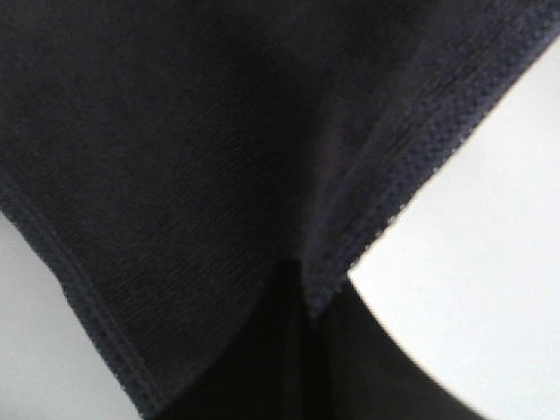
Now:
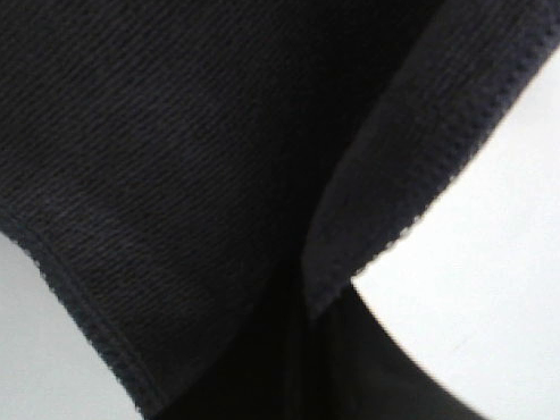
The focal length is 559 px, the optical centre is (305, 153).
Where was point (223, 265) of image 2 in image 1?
moved
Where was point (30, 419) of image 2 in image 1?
out of view
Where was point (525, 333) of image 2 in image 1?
out of view
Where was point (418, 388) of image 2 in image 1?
on the gripper
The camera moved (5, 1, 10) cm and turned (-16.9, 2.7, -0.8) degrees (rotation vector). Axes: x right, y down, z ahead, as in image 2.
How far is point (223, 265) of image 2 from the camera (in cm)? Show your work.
Same point in image 1: it moved, so can't triangulate
Depth ≈ 12.2 cm
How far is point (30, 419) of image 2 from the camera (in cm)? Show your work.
Same point in image 1: out of view, so can't triangulate
Depth ≈ 15.5 cm
